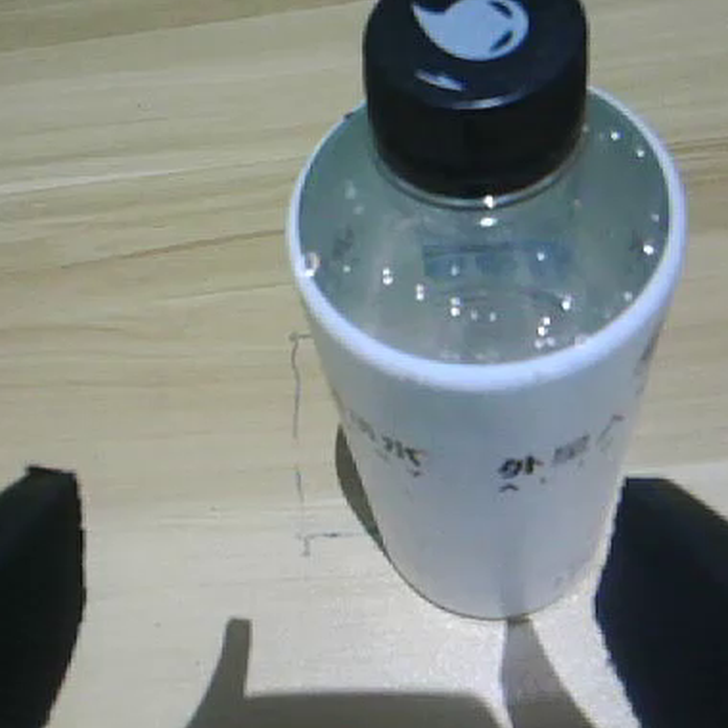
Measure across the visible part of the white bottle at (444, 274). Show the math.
Actual span ≈ 6.1 cm
Endpoints: (288, 231), (657, 333)
Apparent span = √((657 - 288)² + (333 - 231)²) = 383 px
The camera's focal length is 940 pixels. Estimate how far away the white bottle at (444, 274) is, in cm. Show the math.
Depth = focal length × actual span / apparent span = 940 × 6.1 / 383 = 15.0 cm
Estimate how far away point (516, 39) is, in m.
0.119
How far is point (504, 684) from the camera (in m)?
0.258
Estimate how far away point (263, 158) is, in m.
0.369
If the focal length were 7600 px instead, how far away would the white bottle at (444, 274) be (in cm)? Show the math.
Depth = focal length × actual span / apparent span = 7600 × 6.1 / 383 = 121.0 cm
